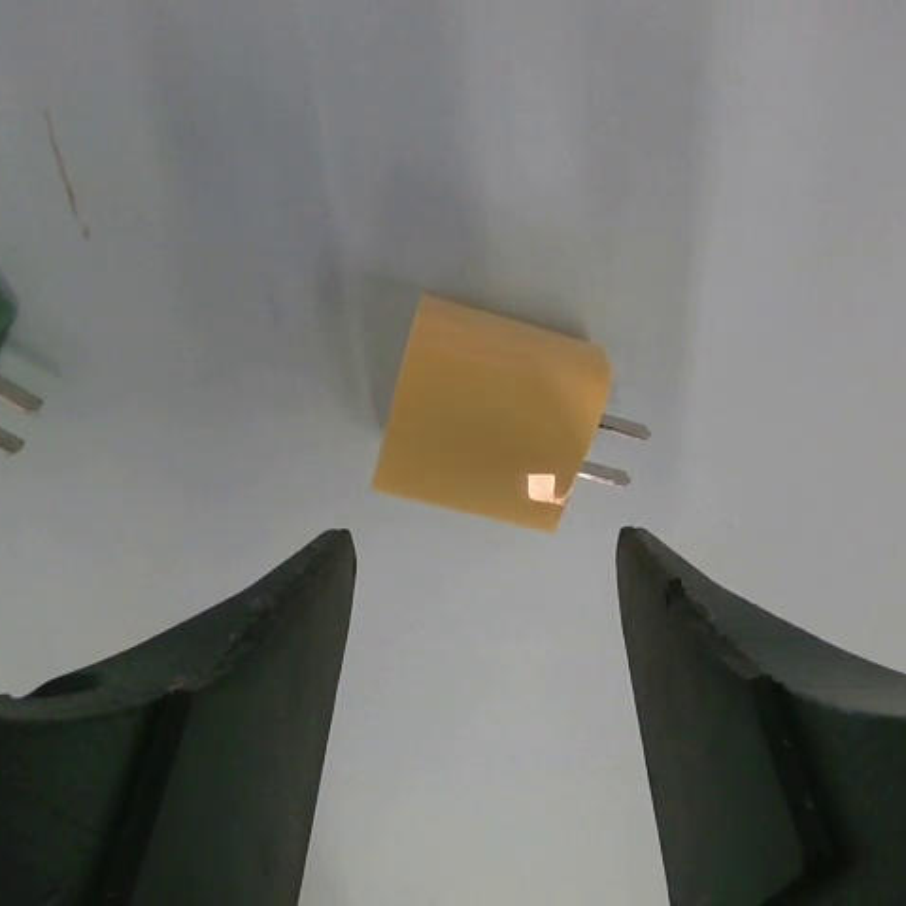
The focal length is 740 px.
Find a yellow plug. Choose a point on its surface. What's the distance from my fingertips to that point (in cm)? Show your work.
Where the fingertips would meet: pixel (482, 546), depth: about 14.9 cm
Yellow plug: pixel (499, 397), depth: about 15.0 cm
Forward = object depth - fingertip depth = 15.0 - 14.9 = 0.1 cm
Right of the fingertips: about 0.3 cm
Down from the fingertips: about -3.0 cm
Distance = sqrt(forward^2 + right^2 + down^2) = sqrt(0.1^2 + 0.3^2 + (-3.0)^2) = 3.0 cm
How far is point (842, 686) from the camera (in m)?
0.072
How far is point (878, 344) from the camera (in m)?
0.169
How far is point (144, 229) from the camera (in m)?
0.158
